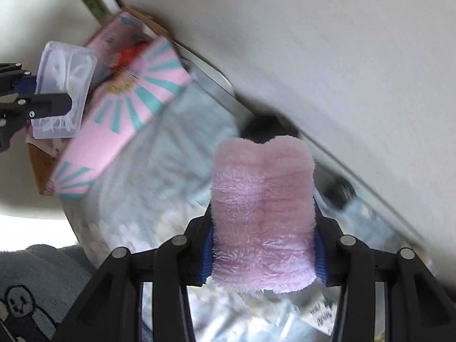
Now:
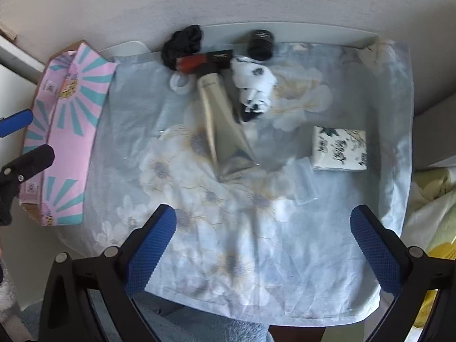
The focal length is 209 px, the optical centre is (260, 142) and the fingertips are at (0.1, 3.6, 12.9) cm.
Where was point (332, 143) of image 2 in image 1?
[323, 312]
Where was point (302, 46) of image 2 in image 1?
[369, 213]
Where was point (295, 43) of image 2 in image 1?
[365, 206]
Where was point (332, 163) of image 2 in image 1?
[311, 322]
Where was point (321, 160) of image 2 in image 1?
[307, 317]
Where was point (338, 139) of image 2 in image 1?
[328, 311]
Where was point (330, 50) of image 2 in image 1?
[385, 231]
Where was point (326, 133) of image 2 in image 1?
[324, 304]
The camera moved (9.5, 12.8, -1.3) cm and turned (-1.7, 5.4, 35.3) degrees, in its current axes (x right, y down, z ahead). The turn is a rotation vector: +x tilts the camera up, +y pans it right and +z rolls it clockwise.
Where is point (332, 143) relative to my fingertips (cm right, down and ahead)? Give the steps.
Same point in image 1: (323, 312)
Lens distortion: too large to triangulate
Estimated depth ≈ 23.4 cm
Right of the camera ≈ 8.4 cm
Down from the camera ≈ 0.1 cm
Offset = (right, down, depth) - fingertips = (8.4, 0.1, 23.4) - (0.1, 3.6, 12.9) = (8.3, -3.5, 10.5) cm
Would closing now pinch that exact spot? no
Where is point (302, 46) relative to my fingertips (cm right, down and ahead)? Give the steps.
Same point in image 1: (369, 213)
Lens distortion: too large to triangulate
Estimated depth ≈ 26.7 cm
Right of the camera ≈ 5.9 cm
Down from the camera ≈ -13.5 cm
Offset = (right, down, depth) - fingertips = (5.9, -13.5, 26.7) - (0.1, 3.6, 12.9) = (5.8, -17.1, 13.8) cm
Would closing now pinch that exact spot? no
